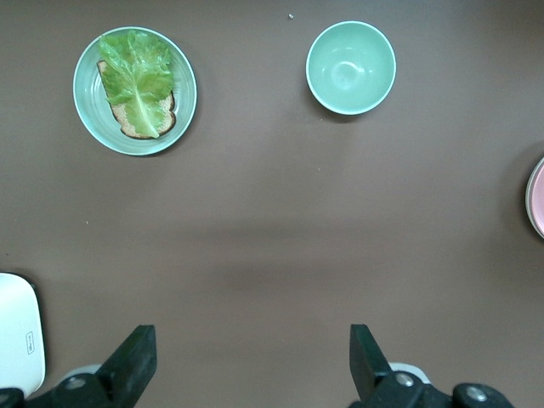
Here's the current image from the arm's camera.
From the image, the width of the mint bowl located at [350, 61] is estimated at 13.7 centimetres.
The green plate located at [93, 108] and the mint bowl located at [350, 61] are 42.6 centimetres apart.
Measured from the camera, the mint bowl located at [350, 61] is 52.6 centimetres away.
